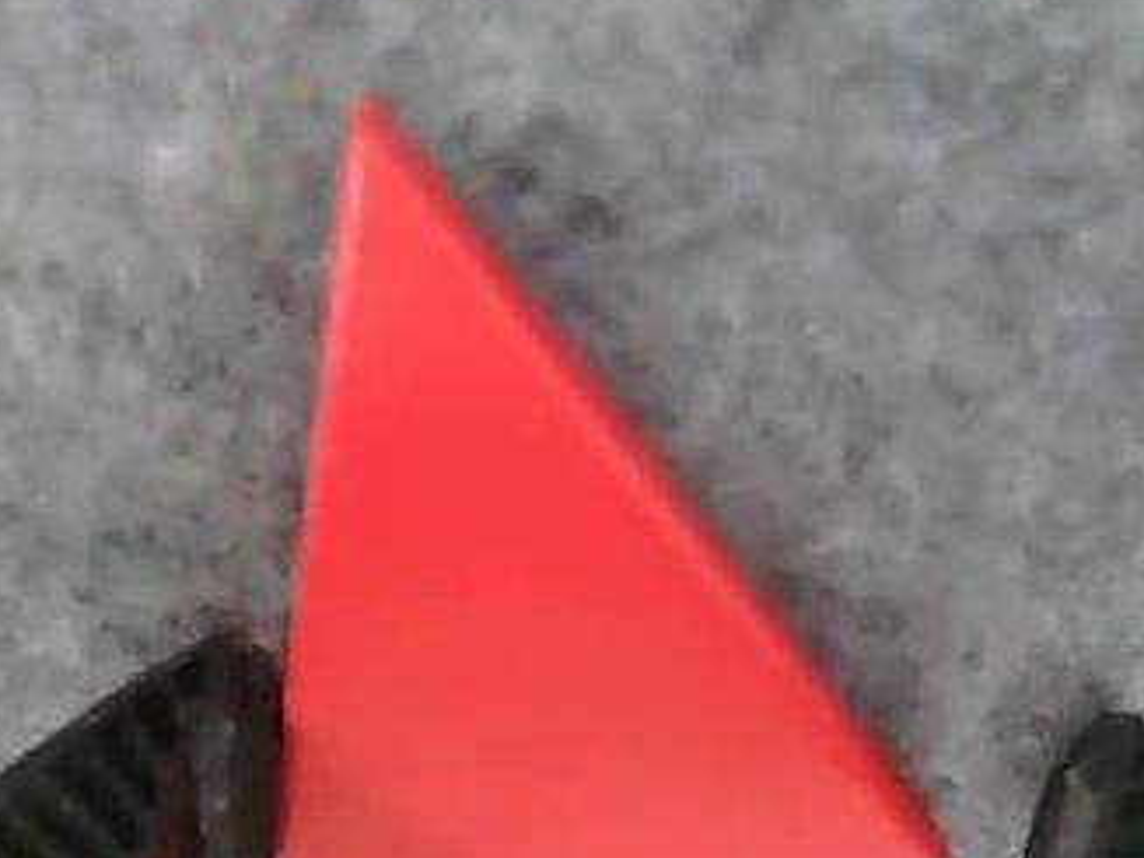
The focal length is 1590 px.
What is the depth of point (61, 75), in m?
0.101
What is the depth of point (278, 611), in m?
0.115
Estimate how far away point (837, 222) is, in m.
0.103
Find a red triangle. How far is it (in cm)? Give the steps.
Position in the image: (585, 803)
Edges: (288, 682), (872, 745)
Span in the image = √((872 - 288)² + (745 - 682)²) = 587 px
Actual span ≈ 4.1 cm
Depth = focal length × actual span / span in the image = 1590 × 4.1 / 587 = 11.1 cm
